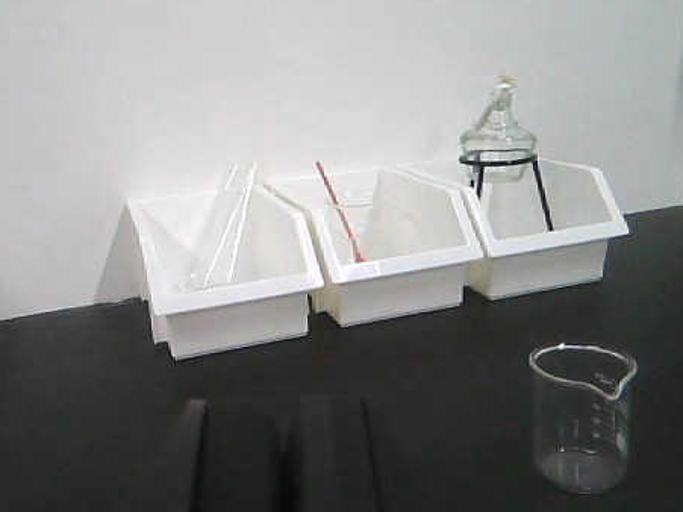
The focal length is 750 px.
Input: Which has the larger distance to the camera, point x=455, y=185 or point x=141, y=232?
Output: point x=455, y=185
Input: please estimate depth for point x=623, y=249
Report lengths in m. Digits only.
Output: 0.912
Input: Order point x=165, y=150 and point x=608, y=315 by distance to the camera: which is closest?
Output: point x=608, y=315
Input: What depth would a depth sensor at the camera report for point x=132, y=358 (m)? Digits only.
Output: 0.679
Input: Please tell me the depth of point x=656, y=291 as seen from the camera. Report lengths in m. Digits only.
Output: 0.768
Input: Roughly how far is point x=165, y=150 from point x=455, y=185 in the actual scene (m)? Digits only.
Output: 0.321
